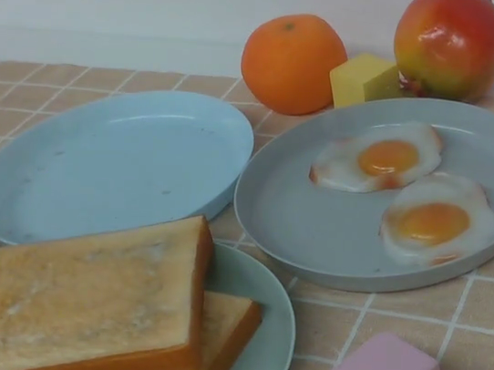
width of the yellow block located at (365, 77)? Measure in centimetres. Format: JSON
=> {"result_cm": 4.7}
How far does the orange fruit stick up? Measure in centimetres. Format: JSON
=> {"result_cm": 6.0}
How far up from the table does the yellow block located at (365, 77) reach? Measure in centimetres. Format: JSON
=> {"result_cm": 3.5}
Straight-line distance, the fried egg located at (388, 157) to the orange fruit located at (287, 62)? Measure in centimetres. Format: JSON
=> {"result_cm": 10.7}
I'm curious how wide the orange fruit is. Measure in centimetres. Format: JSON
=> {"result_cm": 6.3}
